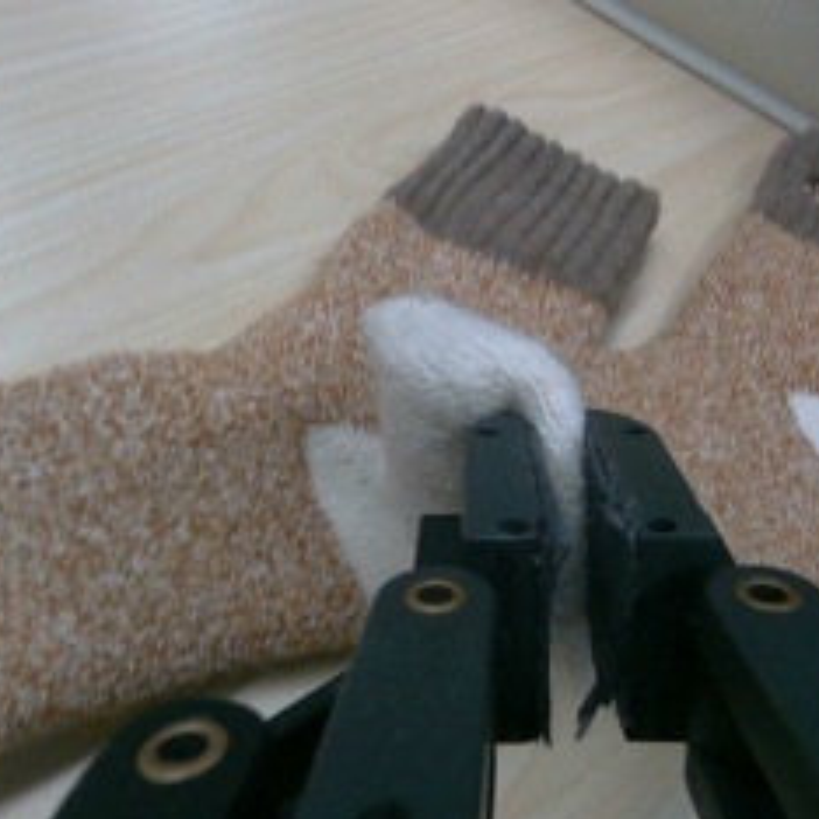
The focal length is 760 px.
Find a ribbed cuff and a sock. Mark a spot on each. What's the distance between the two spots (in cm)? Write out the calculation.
Ribbed cuff: at (505, 194), depth ≈ 25.5 cm
Sock: at (799, 390), depth ≈ 22.7 cm
Difference in the image plane ≈ 11.0 cm
Depth difference = 25.5 - 22.7 = 2.8 cm
Straight-line distance = sqrt(difference in the image plane^2 + depth difference^2) = sqrt(11.0^2 + 2.8^2) = 11.4 cm
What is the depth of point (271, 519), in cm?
17.3
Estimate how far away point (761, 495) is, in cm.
20.5
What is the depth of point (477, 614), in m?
0.068
